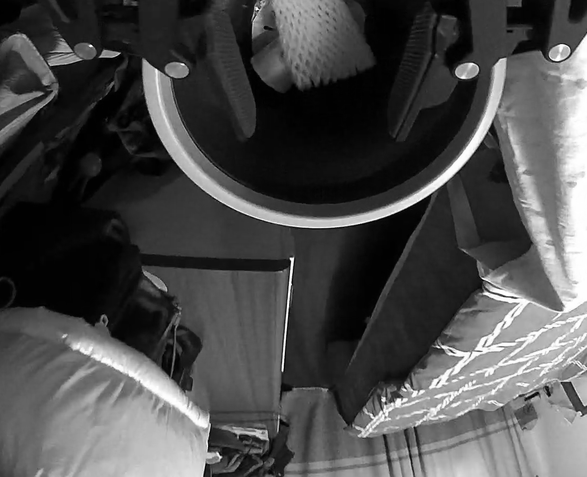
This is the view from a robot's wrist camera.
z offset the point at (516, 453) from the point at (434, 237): 1.166 m
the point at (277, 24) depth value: 0.261 m
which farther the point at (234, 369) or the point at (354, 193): the point at (234, 369)
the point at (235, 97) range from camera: 0.094 m
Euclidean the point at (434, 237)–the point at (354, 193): 0.689 m
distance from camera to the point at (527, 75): 0.157 m
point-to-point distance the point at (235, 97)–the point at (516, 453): 3.562 m
